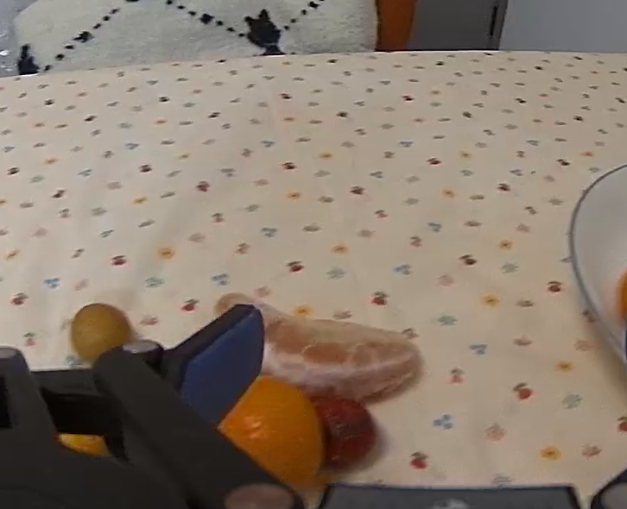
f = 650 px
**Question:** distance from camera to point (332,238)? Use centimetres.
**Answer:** 33.6 cm

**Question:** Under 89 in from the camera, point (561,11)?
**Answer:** yes

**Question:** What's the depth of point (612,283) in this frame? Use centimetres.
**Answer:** 28.8 cm

